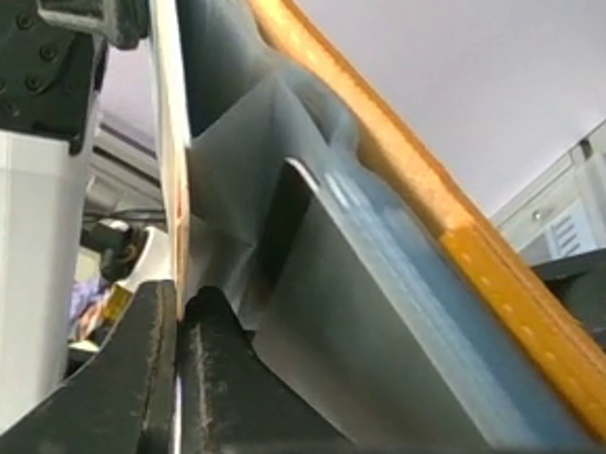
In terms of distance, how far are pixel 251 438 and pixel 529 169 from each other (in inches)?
28.36

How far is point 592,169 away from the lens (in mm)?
722

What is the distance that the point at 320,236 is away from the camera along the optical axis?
0.114 metres

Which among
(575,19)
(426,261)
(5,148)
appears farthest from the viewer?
(575,19)

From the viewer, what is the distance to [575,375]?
0.093 m

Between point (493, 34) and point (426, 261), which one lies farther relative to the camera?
point (493, 34)

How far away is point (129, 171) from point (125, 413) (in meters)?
0.685

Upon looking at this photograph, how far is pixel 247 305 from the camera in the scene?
13.8 cm

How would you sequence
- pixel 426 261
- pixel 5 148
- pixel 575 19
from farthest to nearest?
1. pixel 575 19
2. pixel 5 148
3. pixel 426 261

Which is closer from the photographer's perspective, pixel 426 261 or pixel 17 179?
pixel 426 261

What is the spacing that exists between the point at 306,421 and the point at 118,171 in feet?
2.269

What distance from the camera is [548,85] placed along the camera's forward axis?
2.366ft

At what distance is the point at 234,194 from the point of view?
0.424ft

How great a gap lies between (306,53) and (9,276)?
0.280 metres

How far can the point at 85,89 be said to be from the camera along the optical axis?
0.319m

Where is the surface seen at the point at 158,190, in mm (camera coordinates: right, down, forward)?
(-124, -32, 769)

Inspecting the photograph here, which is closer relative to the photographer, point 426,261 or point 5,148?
point 426,261

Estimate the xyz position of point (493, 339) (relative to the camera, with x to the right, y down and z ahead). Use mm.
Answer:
(19, 11, 96)

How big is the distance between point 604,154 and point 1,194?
1.674ft

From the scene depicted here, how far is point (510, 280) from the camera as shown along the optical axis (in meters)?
0.098

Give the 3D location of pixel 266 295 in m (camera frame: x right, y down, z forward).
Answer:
(-0.006, 0.010, 0.132)

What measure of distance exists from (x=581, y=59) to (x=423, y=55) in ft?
0.381

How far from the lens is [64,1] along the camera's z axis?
21.8 centimetres
